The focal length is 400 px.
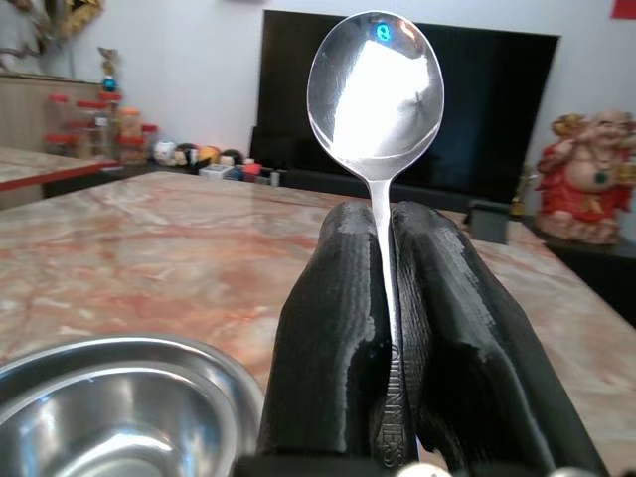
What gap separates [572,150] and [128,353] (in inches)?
57.22

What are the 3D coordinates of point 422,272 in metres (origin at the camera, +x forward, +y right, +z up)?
(0.069, 0.018, -0.007)

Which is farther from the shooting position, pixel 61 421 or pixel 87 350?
pixel 87 350

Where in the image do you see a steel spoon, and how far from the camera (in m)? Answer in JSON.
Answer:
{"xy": [376, 83], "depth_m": 0.116}

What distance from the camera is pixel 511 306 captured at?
0.06 metres

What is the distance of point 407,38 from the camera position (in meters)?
0.12

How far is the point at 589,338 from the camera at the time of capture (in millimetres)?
400

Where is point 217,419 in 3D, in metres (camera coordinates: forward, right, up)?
(0.197, -0.051, -0.092)

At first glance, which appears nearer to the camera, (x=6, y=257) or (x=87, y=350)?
(x=87, y=350)

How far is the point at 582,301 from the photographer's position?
0.49 m

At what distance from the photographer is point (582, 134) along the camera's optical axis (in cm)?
129.4

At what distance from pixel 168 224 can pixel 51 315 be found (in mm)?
266

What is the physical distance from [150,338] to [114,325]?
117 mm

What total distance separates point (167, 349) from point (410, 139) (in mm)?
195

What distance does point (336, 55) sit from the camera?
4.59 inches

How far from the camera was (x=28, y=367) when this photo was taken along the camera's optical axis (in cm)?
21.4

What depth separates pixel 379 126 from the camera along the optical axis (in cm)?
11.5

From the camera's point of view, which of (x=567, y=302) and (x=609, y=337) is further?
(x=567, y=302)
